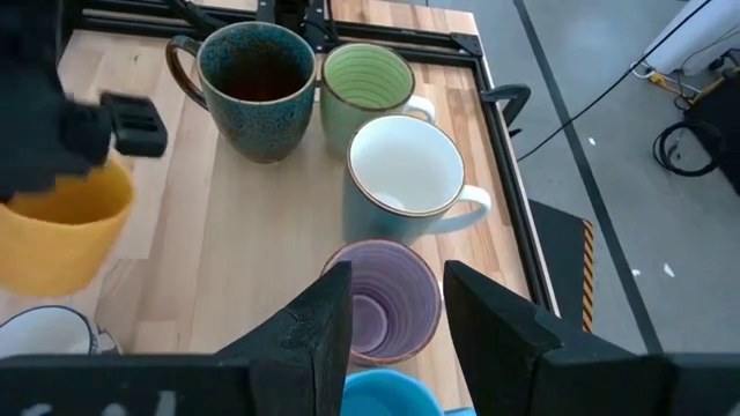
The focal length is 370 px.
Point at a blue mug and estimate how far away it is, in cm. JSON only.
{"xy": [384, 393], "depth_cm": 24.7}
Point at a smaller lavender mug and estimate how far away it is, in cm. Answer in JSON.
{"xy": [397, 298], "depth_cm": 28.8}
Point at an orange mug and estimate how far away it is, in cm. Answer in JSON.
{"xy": [73, 242], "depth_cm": 26.5}
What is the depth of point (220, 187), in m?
0.379
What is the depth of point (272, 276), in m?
0.345
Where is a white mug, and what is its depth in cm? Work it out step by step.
Position in the image: (405, 178)
Edge pixels: (417, 119), (417, 237)
Span in the image = 237 − 119 = 118 px
Actual span ≈ 9.8 cm
Depth = focal length × actual span ÷ span in the image = 370 × 9.8 ÷ 118 = 30.7 cm
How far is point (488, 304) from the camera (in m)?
0.075
